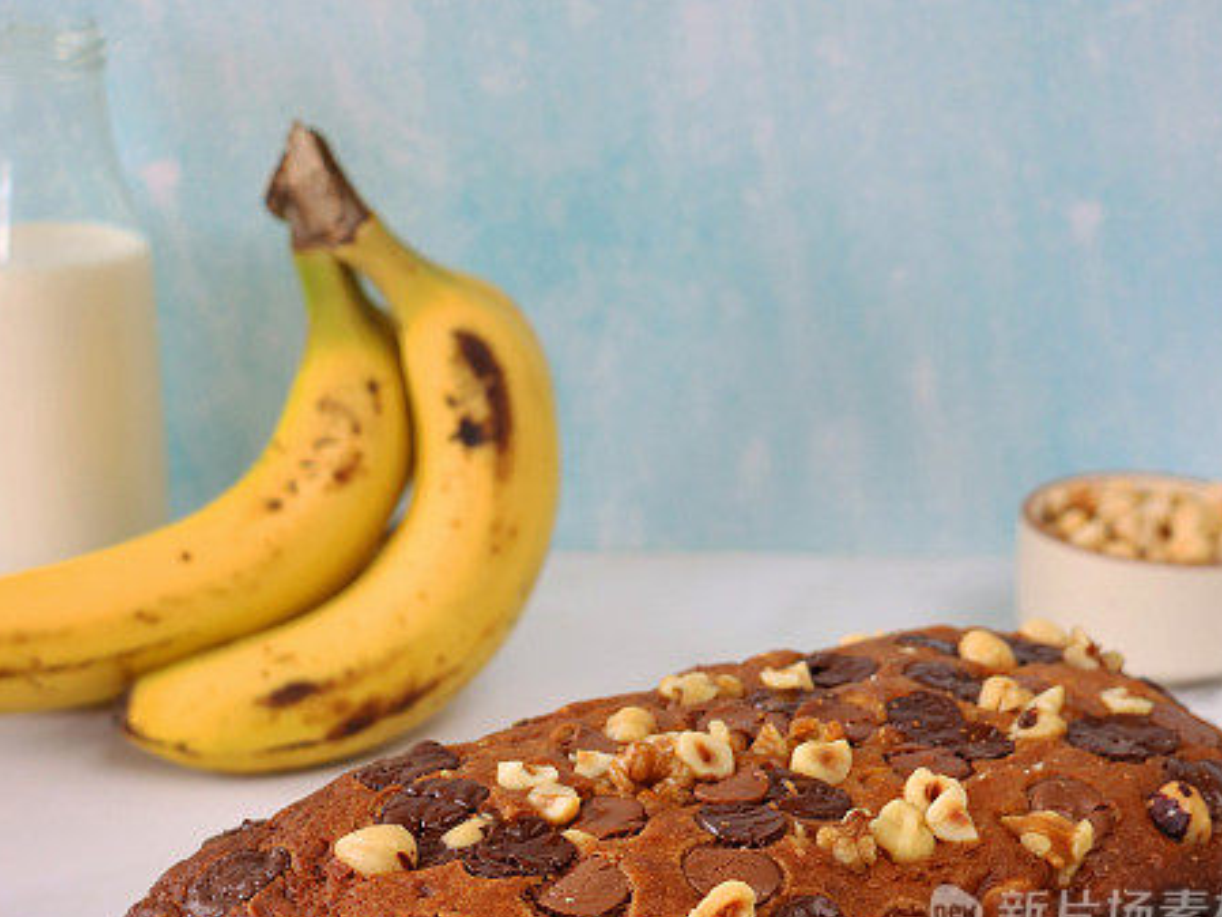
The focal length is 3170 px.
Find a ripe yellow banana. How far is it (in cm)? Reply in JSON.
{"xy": [423, 556], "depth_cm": 80.1}
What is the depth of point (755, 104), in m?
0.87
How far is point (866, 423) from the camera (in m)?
0.93
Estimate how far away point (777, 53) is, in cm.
86.4
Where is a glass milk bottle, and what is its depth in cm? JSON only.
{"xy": [53, 308], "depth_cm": 81.1}
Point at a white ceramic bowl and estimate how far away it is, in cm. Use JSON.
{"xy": [1152, 594], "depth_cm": 82.7}
